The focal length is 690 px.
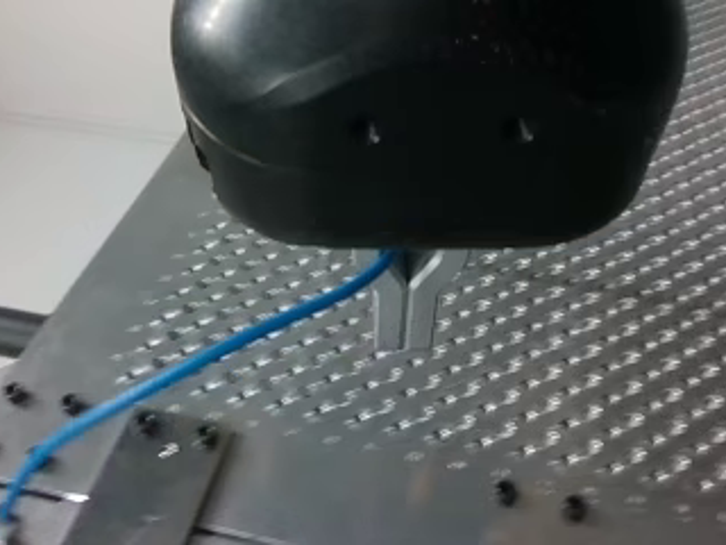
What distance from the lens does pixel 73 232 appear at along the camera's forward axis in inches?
57.98

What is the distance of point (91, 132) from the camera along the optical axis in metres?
1.742

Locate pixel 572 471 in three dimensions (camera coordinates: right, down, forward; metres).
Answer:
(0.097, 0.092, 0.320)

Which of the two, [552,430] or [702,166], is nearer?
[552,430]

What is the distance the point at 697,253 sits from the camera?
43.1cm

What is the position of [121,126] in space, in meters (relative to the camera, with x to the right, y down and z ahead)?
(-0.599, -0.363, 1.711)

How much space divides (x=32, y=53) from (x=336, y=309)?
60.50 inches

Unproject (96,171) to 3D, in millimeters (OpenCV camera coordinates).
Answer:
(-631, -239, 1629)

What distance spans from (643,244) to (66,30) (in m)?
1.495

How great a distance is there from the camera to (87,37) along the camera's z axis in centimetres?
155.9

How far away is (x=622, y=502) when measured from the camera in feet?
1.015

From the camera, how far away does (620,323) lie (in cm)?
38.7

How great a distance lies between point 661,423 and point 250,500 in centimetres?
20.1

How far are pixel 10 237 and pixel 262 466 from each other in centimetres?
135.2

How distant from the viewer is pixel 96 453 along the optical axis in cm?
31.9

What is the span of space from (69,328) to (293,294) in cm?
12.4

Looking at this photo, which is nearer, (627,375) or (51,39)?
(627,375)

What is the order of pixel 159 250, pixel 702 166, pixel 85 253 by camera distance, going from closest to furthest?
pixel 159 250
pixel 702 166
pixel 85 253

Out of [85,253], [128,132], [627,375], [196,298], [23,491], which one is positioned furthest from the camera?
[128,132]

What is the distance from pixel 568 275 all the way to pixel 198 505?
247mm

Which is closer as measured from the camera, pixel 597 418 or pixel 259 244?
pixel 597 418

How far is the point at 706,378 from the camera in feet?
1.186

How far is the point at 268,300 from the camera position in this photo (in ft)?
1.288
